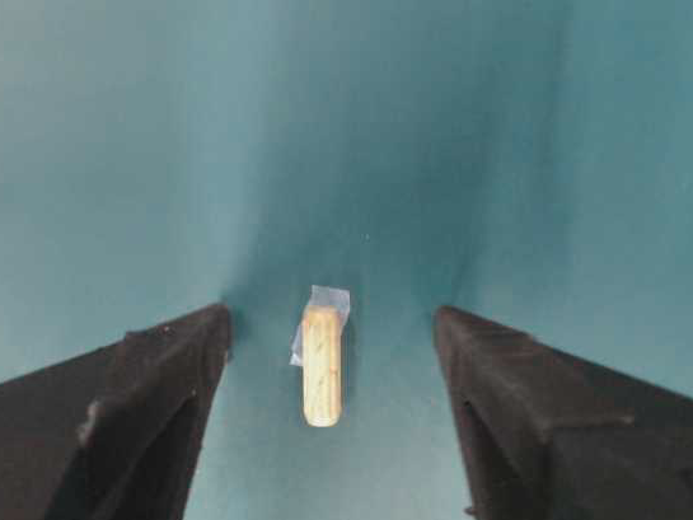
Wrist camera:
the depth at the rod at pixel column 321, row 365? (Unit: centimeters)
17.8 centimeters
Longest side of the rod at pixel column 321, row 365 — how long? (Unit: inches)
1.0 inches
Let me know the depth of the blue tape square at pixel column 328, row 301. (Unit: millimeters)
180 millimeters
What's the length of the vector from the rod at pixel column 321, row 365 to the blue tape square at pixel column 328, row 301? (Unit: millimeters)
14 millimeters
